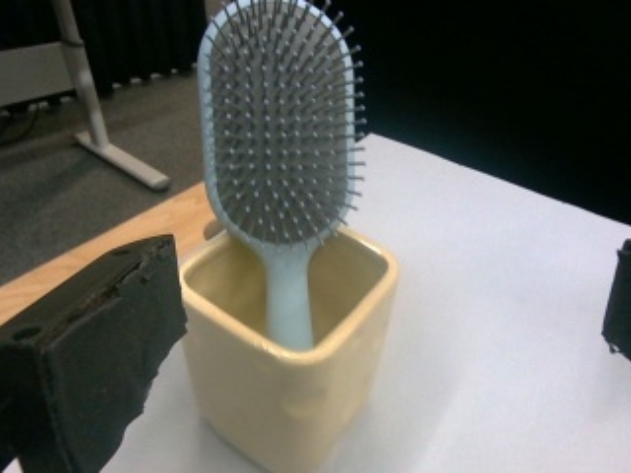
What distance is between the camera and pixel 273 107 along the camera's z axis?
0.18 metres

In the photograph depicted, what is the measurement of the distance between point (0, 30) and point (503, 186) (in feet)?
5.81

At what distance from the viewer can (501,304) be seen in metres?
0.34

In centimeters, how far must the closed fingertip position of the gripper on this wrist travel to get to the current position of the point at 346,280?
12.0

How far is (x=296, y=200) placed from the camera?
0.20m

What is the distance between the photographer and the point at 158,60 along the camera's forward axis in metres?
2.19

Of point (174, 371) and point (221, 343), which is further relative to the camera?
point (174, 371)

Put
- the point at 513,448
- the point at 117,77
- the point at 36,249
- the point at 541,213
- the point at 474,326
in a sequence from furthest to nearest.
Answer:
the point at 117,77
the point at 36,249
the point at 541,213
the point at 474,326
the point at 513,448

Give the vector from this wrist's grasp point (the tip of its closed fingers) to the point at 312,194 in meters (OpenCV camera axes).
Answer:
(-0.021, -0.027, 0.086)

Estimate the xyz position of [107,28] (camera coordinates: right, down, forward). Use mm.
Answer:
(-900, -906, 1937)

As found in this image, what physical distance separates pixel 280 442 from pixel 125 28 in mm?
2232

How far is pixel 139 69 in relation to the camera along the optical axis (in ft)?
7.03

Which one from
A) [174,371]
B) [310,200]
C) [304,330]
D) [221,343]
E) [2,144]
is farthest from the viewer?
[2,144]

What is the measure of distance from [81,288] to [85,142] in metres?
1.83

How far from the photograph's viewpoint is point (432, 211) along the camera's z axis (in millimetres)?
429

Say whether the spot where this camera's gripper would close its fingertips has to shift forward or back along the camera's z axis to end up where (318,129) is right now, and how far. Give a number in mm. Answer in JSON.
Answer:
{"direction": "forward", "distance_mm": 76}

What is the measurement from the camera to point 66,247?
1.29 m

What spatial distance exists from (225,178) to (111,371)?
5.12 inches

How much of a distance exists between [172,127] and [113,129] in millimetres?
229

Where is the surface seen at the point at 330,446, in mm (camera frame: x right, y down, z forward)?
(8, 112, 227)

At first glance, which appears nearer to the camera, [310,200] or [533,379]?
[310,200]

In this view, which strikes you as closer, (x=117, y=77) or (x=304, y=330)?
(x=304, y=330)

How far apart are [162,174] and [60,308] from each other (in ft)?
5.07

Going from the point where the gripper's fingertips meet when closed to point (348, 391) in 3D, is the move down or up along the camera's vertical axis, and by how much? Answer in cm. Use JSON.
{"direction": "down", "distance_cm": 6.6}

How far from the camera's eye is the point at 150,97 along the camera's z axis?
2.09 metres

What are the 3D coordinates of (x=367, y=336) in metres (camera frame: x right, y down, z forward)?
(0.024, 0.044, 0.189)

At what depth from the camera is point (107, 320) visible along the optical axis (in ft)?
0.23
